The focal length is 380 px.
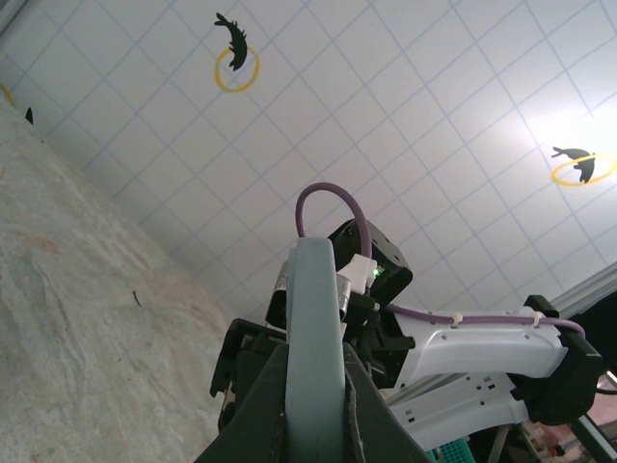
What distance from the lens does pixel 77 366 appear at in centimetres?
40.0

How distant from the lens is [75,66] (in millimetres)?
616

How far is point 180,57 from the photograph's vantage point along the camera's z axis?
0.612m

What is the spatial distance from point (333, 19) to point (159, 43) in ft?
0.923

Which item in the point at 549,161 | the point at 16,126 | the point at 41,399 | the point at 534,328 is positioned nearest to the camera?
the point at 41,399

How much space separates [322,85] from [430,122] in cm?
19.7

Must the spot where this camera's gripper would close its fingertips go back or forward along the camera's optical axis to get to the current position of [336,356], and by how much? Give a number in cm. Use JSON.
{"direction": "back", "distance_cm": 1.8}

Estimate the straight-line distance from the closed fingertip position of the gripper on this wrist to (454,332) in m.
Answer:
0.321

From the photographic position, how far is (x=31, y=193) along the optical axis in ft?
1.630

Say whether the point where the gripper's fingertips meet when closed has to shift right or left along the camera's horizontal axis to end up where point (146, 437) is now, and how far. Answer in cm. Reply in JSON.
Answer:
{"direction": "left", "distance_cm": 17.9}

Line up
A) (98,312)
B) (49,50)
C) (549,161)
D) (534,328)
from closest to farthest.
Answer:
1. (534,328)
2. (98,312)
3. (49,50)
4. (549,161)

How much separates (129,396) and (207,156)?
0.405m

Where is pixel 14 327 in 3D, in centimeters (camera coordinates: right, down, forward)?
(-29.1, 9.4, 37.2)

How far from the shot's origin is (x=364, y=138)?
2.170ft

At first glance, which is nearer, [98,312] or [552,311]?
[552,311]

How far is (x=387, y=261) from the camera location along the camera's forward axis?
11.80 inches

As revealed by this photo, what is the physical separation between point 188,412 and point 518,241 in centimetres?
65.5

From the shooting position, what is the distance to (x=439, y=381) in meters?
0.489

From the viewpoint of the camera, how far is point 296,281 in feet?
0.315

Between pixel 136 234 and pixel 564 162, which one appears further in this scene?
pixel 564 162

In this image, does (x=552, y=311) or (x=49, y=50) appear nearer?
(x=552, y=311)

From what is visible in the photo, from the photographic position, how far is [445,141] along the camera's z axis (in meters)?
0.663

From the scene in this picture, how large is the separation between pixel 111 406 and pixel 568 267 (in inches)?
32.58

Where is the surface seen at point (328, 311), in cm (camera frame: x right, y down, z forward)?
(0.5, 1.8, 8.7)

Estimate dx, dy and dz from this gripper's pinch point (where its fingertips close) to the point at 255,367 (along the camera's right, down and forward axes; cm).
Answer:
(-3.2, 4.7, 13.1)

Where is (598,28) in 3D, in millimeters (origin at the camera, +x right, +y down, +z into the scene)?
(463, -326, 597)

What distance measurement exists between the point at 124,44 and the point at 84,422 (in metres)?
0.550
